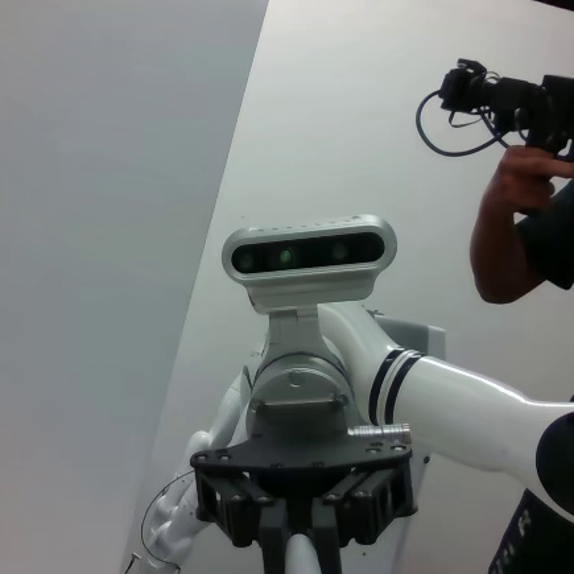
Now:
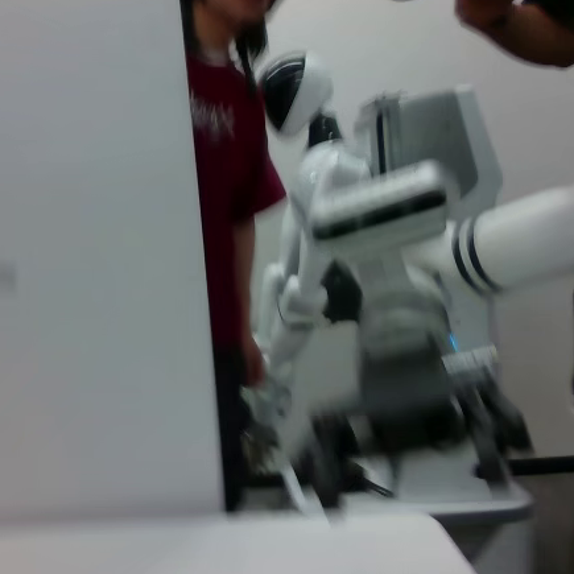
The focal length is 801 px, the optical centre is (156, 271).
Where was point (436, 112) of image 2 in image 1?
[403, 339]
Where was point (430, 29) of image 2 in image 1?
[417, 263]
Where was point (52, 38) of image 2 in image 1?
[99, 133]
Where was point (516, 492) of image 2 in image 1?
out of view
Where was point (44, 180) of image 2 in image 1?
[38, 260]
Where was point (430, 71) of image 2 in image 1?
[406, 301]
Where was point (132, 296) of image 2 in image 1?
[80, 407]
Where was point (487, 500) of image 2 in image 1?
out of view
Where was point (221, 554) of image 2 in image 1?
out of view
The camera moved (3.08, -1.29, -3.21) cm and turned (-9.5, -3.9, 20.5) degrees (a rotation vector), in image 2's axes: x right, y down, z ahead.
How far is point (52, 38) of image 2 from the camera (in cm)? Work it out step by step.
In image 1: (99, 133)
Lens distortion: small
Corrected for the turn = (99, 133) rotated by (9.5, 3.9, -20.5) degrees = (81, 15)
Parallax in x = 81 − 52 = 29 px
Pixels from centre = 81 − 156 = -75 px
Depth = (focal length × move right − pixels from centre × move ahead) / parallax = (801 × 3.08 − (-75) × (-3.21)) / 29 = (2467.08 − 240.75) / 29 = 2226.33 / 29 = 76.8 cm
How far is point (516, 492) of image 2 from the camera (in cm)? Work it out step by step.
In image 1: out of view, so can't triangulate
Estimated depth ≈ 207.7 cm
